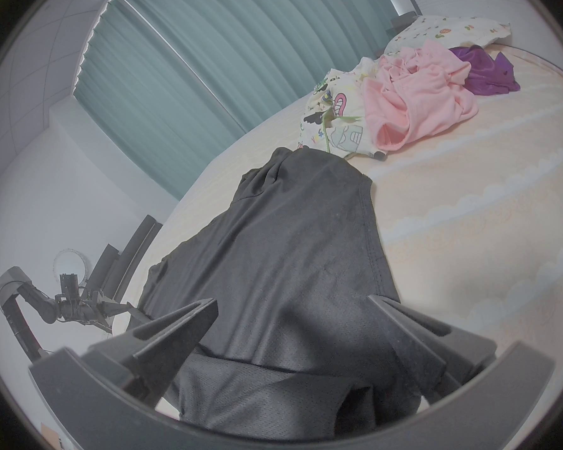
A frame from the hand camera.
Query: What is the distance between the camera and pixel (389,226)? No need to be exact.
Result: 0.12 m
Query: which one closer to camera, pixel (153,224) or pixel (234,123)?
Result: pixel (234,123)
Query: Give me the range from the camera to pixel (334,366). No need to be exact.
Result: 0.07 m
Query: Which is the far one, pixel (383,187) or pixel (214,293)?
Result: pixel (214,293)
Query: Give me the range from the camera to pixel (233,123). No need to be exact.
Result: 1.40 m
